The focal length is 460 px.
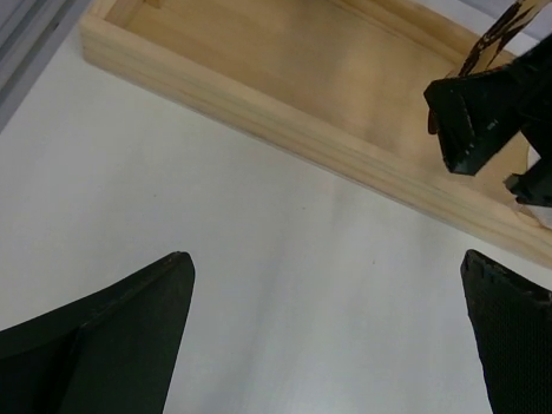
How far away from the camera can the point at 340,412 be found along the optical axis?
0.385 metres

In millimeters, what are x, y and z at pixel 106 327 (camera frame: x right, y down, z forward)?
(-35, 25, 99)

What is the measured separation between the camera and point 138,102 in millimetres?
449

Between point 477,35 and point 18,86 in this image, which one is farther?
point 477,35

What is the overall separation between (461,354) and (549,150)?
26.2 centimetres

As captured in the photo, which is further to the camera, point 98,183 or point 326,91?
point 326,91

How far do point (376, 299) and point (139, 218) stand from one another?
22.7cm

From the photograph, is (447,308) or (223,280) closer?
(223,280)

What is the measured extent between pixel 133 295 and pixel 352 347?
13.02 inches

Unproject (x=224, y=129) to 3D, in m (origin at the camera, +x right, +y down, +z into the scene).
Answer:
(-0.050, -0.077, 0.460)

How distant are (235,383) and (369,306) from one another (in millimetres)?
140

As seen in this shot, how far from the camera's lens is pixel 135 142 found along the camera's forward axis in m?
0.433

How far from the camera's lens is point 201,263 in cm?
40.5

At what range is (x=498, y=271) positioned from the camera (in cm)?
11.5

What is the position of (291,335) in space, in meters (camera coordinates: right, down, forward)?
(0.014, 0.111, 0.400)

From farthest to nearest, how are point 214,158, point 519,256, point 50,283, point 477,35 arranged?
point 477,35 > point 519,256 > point 214,158 > point 50,283

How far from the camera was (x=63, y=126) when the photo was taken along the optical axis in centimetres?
42.1

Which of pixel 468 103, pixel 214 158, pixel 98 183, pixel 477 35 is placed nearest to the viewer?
pixel 468 103

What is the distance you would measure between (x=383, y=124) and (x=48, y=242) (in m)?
0.348

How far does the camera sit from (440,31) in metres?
0.541

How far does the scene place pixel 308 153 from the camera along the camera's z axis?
46.0 centimetres

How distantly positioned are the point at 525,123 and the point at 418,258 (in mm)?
241

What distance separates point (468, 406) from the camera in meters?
0.414
